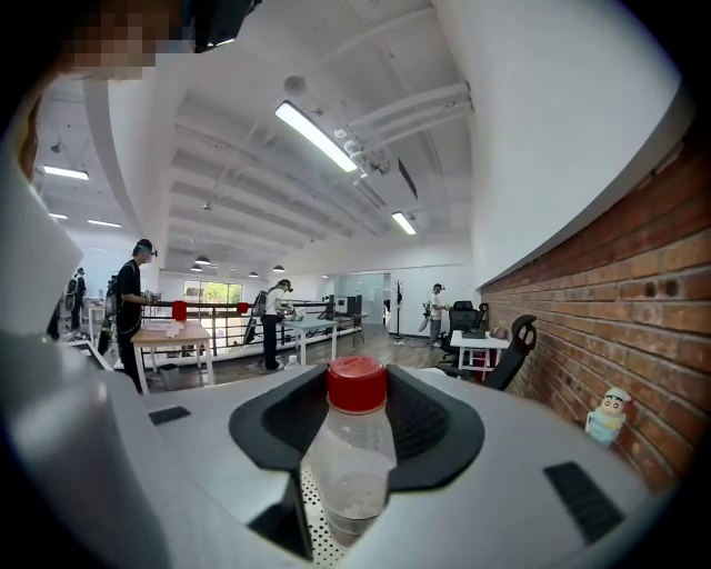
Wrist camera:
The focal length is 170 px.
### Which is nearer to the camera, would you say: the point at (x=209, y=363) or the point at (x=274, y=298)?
The point at (x=209, y=363), it seems.

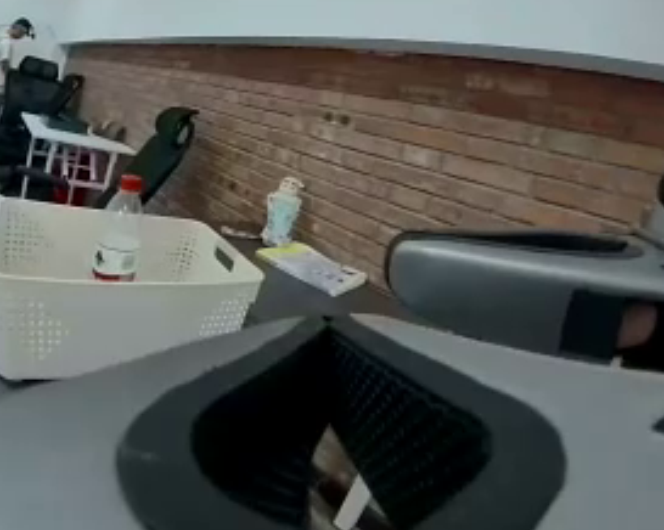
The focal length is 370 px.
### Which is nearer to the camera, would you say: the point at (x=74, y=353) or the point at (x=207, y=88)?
The point at (x=74, y=353), it seems.

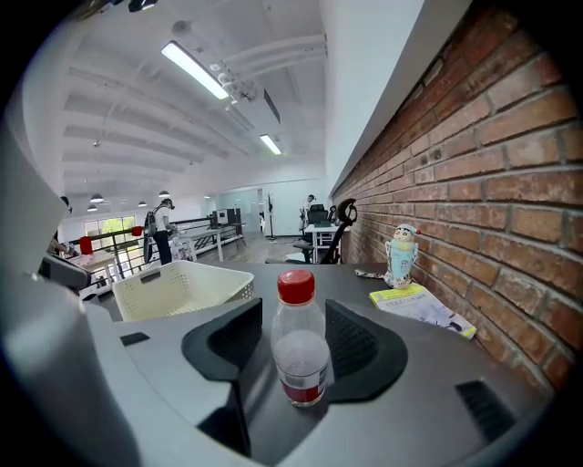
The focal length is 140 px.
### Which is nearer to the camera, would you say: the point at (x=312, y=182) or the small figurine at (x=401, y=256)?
The small figurine at (x=401, y=256), it seems.

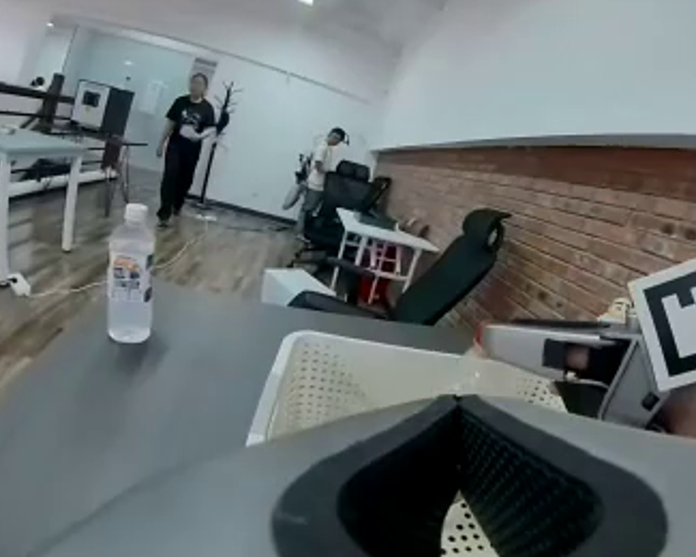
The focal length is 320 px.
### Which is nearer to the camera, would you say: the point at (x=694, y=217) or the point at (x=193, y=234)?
The point at (x=694, y=217), it seems.

